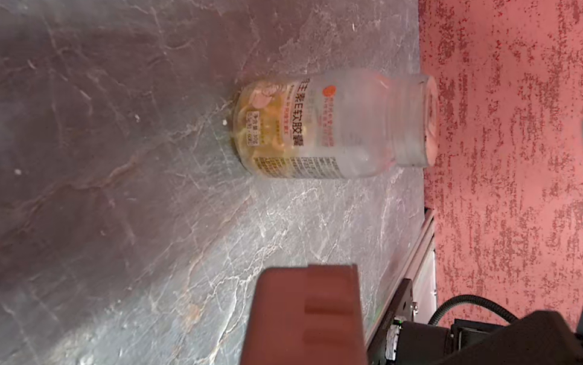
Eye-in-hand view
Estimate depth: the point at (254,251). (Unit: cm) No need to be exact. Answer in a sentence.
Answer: The distance from the camera to the point at (254,251) is 23 cm.
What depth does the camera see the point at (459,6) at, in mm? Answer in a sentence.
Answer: Relative to the camera, the point at (459,6) sits at a depth of 613 mm.
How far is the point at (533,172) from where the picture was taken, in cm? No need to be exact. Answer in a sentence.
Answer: The distance between the lens and the point at (533,172) is 62 cm.
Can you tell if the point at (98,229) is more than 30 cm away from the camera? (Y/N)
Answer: N.
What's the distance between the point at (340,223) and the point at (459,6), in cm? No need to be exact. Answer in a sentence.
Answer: The straight-line distance between the point at (340,223) and the point at (459,6) is 44 cm.
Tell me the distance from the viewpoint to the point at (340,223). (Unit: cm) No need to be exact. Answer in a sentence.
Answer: In camera coordinates, the point at (340,223) has a depth of 34 cm.
